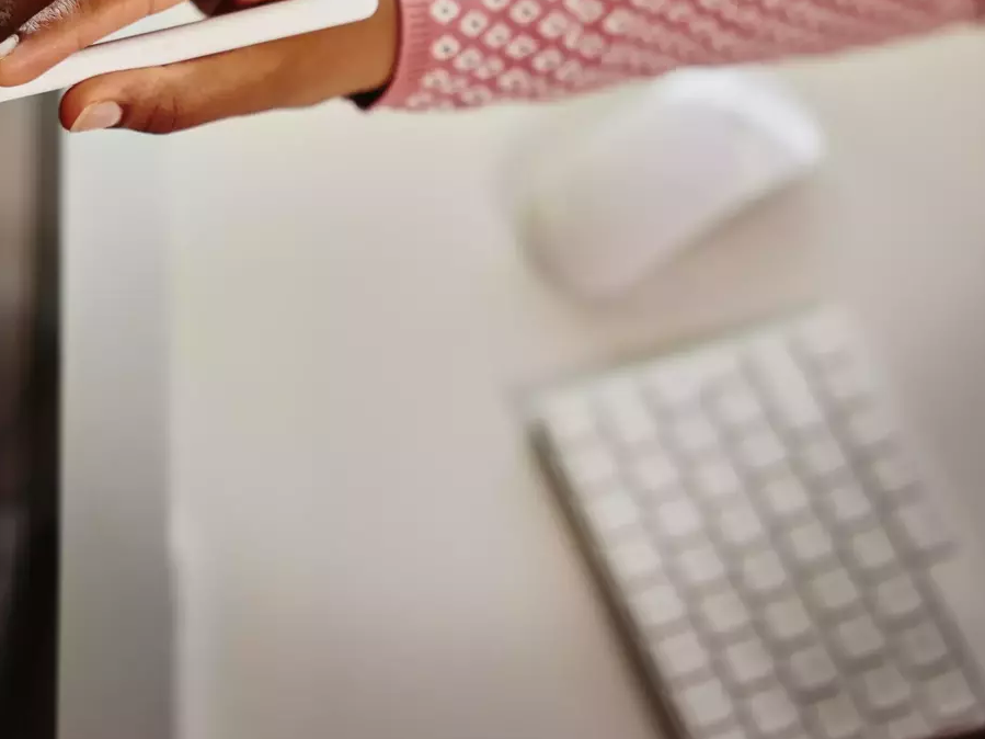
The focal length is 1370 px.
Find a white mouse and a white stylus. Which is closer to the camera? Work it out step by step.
White mouse: pixel (664, 177), depth ≈ 56.0 cm
White stylus: pixel (81, 65), depth ≈ 33.1 cm
Comparison: 33.1 < 56.0
Answer: white stylus
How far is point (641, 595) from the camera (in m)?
0.526
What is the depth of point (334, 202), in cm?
58.1
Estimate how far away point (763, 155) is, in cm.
57.4
